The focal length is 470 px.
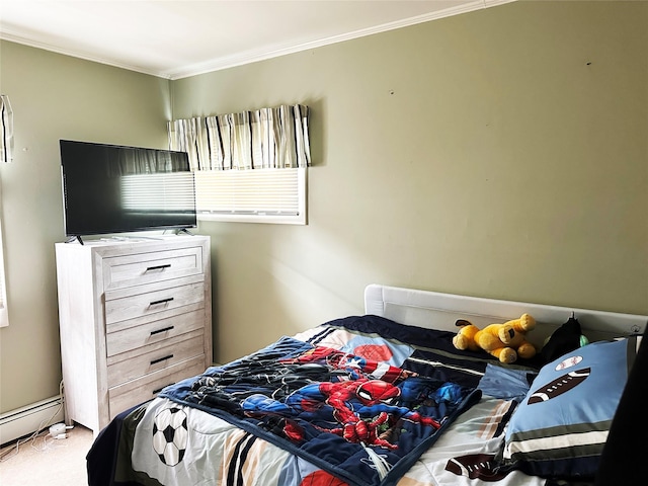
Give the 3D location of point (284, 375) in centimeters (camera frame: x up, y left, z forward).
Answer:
(-56, 17, 201)

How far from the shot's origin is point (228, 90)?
352 cm

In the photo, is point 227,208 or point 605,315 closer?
point 605,315

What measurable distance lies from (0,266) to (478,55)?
3.05m

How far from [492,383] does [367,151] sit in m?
1.54

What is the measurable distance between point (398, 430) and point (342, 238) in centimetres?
163

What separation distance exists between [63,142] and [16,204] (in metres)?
0.51

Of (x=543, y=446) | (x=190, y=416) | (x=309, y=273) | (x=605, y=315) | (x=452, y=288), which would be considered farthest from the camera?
(x=309, y=273)

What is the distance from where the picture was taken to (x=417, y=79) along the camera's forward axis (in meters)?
2.70

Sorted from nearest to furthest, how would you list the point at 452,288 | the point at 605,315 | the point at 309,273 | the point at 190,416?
the point at 190,416
the point at 605,315
the point at 452,288
the point at 309,273

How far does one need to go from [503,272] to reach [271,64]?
6.80 feet

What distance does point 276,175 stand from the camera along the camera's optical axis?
3.38 m

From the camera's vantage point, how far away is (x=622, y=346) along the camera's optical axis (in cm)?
160

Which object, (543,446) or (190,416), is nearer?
(543,446)

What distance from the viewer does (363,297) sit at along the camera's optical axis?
9.84 feet

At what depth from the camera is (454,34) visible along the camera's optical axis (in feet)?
8.42

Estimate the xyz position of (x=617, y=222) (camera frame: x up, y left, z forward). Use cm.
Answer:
(10, -136, 219)

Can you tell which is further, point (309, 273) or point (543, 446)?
point (309, 273)

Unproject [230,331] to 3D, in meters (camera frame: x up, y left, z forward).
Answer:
(-0.69, 0.73, 3.68)

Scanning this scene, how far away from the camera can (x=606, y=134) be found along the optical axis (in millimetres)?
2189

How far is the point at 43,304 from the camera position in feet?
10.1

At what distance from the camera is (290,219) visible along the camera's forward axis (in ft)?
10.7

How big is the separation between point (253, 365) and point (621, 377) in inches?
56.1
